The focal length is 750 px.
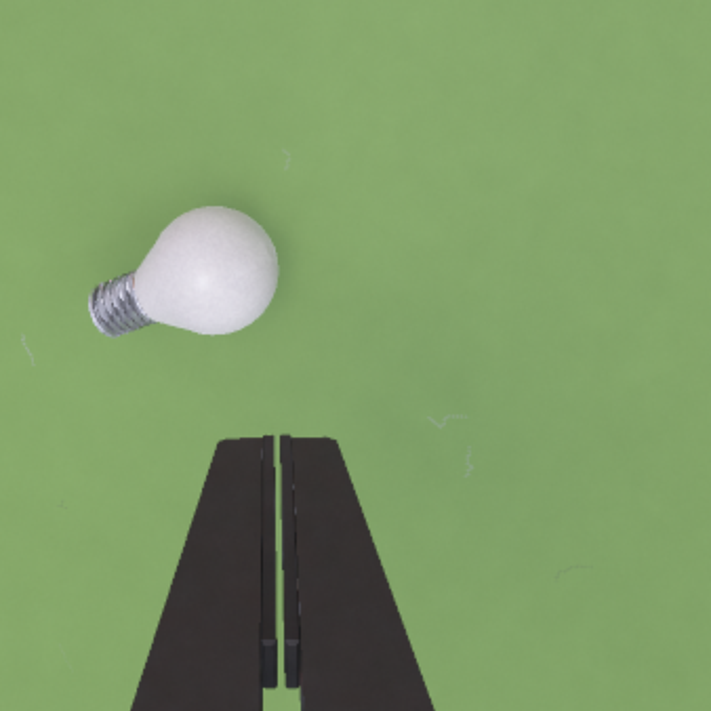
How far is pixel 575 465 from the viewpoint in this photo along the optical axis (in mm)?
194

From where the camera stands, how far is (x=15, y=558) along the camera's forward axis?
0.789 ft

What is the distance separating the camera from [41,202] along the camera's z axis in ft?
0.598

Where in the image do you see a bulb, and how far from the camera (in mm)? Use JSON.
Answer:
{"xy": [194, 278], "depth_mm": 153}

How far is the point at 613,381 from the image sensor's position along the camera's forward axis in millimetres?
182

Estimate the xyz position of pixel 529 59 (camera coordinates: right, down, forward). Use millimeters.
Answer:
(35, -61, 152)

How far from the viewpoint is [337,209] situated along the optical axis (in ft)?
0.565

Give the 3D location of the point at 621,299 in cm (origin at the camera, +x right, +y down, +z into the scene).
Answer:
(5.8, -1.3, 17.3)

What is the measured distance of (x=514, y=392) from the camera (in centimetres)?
18.7

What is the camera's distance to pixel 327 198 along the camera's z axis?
17.1 centimetres

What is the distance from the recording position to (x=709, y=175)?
0.519 feet
